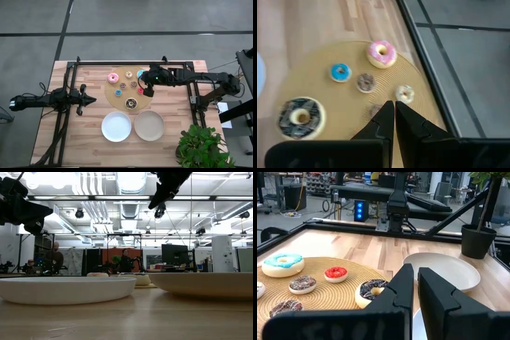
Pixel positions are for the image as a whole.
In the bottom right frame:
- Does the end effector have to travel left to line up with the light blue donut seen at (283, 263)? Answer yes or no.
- Yes.
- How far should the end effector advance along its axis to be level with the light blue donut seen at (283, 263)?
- I'd say 11.2 inches.
